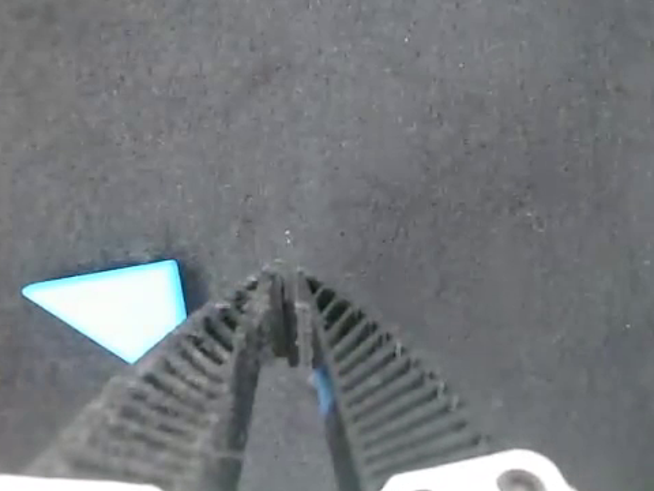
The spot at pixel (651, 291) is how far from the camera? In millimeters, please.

170

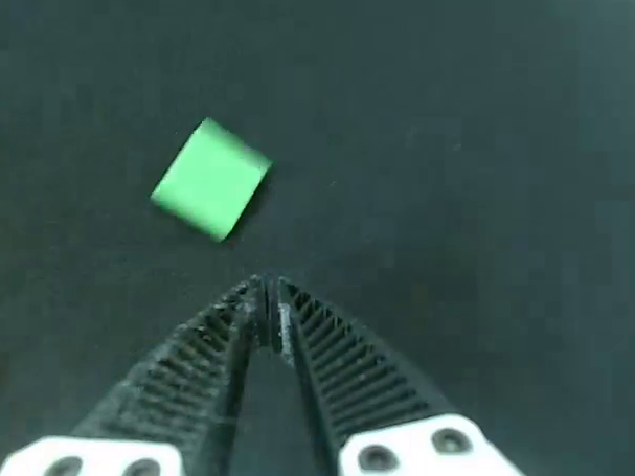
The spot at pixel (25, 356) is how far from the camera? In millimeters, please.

179

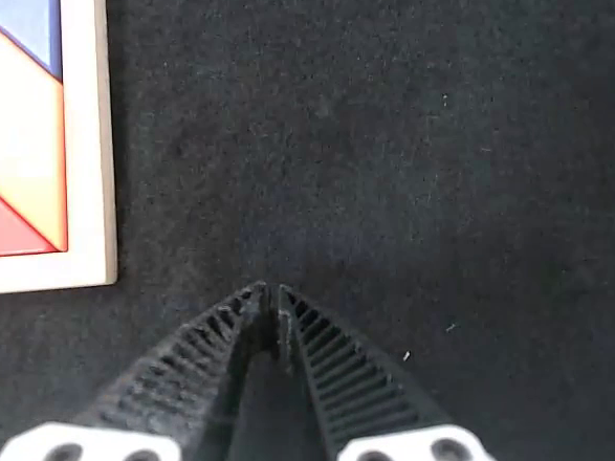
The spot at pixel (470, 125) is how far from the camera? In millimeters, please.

144

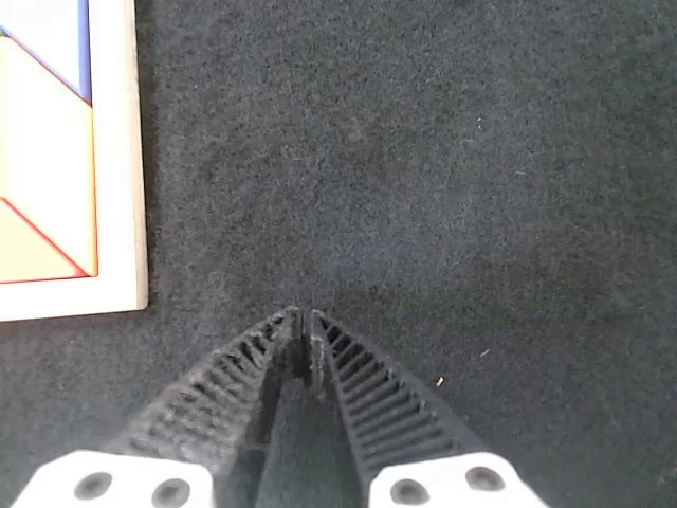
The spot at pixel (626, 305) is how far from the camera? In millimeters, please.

138

